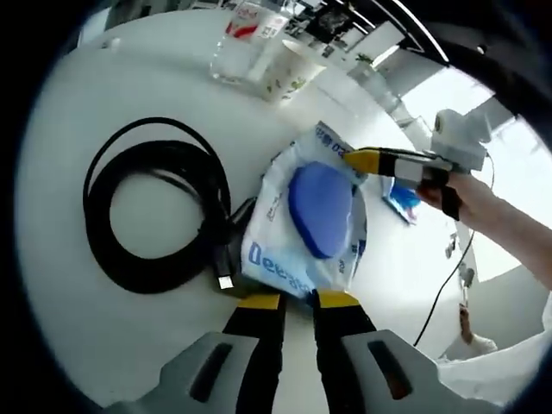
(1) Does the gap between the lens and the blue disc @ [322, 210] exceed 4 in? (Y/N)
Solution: Y
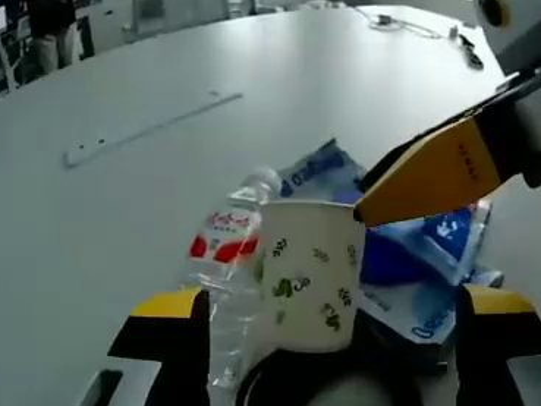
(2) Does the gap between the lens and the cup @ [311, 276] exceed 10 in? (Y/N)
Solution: N
